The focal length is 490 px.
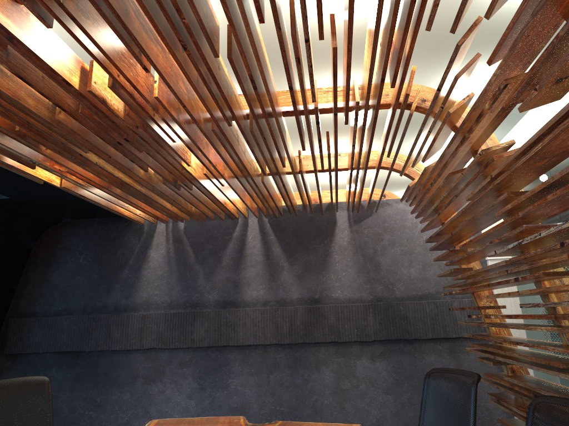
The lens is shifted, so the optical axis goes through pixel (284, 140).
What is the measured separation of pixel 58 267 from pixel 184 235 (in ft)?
6.05

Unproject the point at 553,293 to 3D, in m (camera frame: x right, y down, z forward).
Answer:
(1.60, 0.91, 2.90)

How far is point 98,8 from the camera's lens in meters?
2.13

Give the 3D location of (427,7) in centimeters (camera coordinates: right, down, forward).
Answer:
(97, -90, 332)

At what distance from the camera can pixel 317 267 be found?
6510mm

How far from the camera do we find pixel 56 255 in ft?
22.7

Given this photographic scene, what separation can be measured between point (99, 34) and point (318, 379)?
205 inches

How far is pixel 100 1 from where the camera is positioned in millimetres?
2131

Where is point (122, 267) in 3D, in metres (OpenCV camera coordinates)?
(-2.25, 1.77, 6.78)

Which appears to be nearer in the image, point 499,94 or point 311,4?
point 499,94

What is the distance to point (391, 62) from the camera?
2.92 meters

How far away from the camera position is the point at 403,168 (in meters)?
4.53

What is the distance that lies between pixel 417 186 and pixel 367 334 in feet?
8.16

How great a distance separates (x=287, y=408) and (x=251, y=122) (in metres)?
4.18

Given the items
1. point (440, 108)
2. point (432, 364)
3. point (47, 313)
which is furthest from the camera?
point (47, 313)

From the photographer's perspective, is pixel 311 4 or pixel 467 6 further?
pixel 311 4

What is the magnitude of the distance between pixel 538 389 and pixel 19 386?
13.0ft

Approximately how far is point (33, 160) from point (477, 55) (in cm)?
347

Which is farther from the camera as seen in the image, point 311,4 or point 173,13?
point 311,4

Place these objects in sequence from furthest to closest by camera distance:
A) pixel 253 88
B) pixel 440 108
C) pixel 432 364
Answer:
1. pixel 432 364
2. pixel 440 108
3. pixel 253 88

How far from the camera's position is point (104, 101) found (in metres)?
3.03

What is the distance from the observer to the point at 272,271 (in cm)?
655

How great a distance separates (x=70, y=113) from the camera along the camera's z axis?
3158 mm
